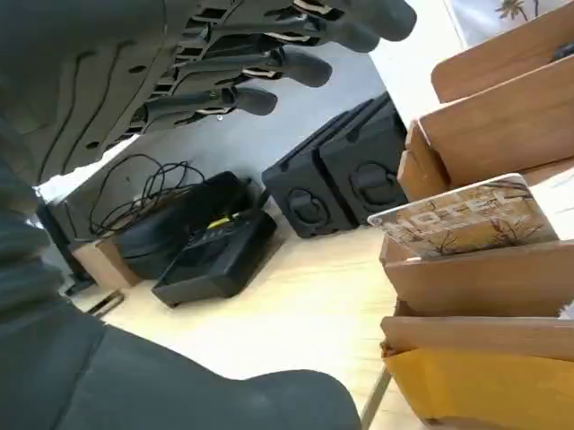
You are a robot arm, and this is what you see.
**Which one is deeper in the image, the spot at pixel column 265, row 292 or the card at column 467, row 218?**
The spot at pixel column 265, row 292.

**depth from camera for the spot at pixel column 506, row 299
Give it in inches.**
5.7 inches.

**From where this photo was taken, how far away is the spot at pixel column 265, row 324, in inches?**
14.4 inches.

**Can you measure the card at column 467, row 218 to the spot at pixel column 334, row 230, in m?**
0.326 meters.

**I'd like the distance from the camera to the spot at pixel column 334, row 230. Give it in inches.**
17.8 inches.

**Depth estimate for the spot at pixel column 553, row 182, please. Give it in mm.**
176 millimeters.

